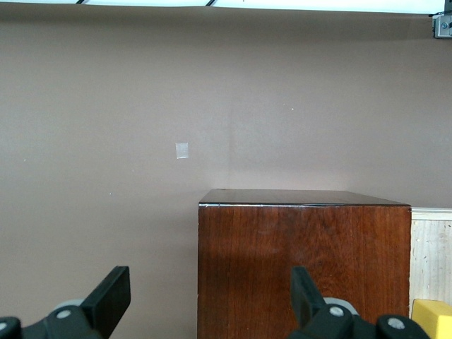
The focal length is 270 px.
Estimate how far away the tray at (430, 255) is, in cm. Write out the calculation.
Physical size ≈ 14.4 cm
Opposite edges: (430, 208), (430, 299)
Size in the image = 299 − 208 = 91 px
Distance = focal length × physical size / size in the image = 270 × 14.4 / 91 = 42.7 cm
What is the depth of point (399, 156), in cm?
53.3
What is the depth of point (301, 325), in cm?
12.8
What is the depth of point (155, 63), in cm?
53.4
